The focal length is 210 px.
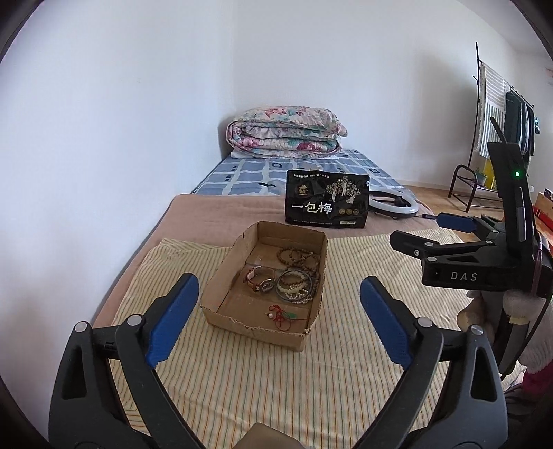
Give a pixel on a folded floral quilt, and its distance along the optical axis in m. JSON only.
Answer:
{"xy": [284, 133], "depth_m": 1.227}

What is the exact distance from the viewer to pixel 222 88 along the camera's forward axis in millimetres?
1141

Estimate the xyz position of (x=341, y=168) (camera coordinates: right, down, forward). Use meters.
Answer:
(0.367, -0.283, 1.151)

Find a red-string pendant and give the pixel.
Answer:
(282, 316)

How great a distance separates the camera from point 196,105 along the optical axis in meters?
0.809

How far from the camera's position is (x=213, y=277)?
13.18 inches

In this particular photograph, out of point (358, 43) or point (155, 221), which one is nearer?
point (155, 221)

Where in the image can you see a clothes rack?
(498, 103)

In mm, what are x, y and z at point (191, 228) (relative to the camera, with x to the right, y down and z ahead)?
(-243, 29, 569)

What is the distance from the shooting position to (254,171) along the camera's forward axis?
1.057 meters

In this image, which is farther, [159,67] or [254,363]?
[159,67]

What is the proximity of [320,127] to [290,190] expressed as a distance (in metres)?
0.789

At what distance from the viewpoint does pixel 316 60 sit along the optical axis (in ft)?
4.429

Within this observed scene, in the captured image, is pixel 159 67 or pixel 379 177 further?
pixel 379 177

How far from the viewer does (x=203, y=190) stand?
84.0 centimetres

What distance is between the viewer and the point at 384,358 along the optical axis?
0.252 meters

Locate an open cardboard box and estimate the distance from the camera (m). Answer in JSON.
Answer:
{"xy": [221, 286], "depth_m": 0.354}

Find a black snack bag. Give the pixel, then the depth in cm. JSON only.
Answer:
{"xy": [327, 204], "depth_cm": 57.6}

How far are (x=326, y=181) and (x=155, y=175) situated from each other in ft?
1.665

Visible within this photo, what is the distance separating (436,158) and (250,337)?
7.653ft

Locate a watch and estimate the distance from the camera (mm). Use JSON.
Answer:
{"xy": [259, 279], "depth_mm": 409}

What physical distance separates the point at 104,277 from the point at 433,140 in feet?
8.162

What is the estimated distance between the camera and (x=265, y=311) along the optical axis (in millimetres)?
342
